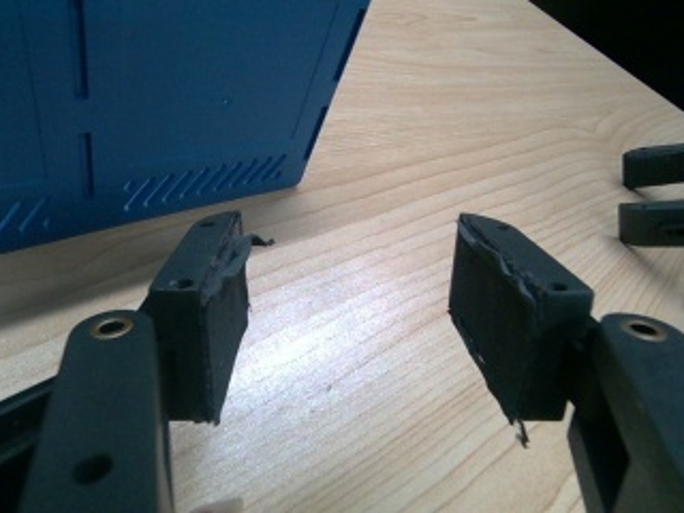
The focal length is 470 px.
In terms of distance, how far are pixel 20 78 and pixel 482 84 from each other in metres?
0.305

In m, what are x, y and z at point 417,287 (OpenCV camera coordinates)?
(0.030, 0.012, 0.186)

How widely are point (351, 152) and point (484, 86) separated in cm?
16.2

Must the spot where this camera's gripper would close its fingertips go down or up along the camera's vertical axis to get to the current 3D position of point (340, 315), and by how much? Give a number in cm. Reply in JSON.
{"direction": "down", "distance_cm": 2.5}

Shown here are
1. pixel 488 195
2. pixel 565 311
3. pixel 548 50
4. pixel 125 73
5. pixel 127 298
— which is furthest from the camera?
pixel 548 50

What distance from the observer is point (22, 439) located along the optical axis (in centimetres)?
6.3

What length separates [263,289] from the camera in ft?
0.525

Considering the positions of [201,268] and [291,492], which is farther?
[291,492]

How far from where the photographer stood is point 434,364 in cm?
16.5

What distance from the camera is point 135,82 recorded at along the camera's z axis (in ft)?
0.389

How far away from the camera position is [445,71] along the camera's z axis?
13.03 inches

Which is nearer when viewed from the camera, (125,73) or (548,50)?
(125,73)

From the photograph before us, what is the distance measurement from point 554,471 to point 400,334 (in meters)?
0.066

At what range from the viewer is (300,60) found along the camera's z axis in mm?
147

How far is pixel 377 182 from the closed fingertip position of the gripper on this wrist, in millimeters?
118

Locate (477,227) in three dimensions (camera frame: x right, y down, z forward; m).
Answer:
(0.029, -0.006, 0.102)

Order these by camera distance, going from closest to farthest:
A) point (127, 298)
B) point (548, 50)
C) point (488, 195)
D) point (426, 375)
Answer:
point (127, 298)
point (426, 375)
point (488, 195)
point (548, 50)

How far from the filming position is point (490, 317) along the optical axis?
9.3 cm

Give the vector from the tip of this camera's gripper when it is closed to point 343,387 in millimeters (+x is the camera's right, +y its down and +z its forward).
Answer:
(1, 46, 39)

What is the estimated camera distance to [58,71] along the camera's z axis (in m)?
0.105

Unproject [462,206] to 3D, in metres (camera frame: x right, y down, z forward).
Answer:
(0.060, -0.025, 0.233)

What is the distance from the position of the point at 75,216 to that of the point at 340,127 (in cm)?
14.0

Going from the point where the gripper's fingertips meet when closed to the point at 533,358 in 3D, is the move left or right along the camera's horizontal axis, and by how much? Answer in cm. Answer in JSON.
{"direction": "right", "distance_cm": 3.3}

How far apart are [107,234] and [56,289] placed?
0.026 m

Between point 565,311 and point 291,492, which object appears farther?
point 291,492

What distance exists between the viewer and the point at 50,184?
0.127 m
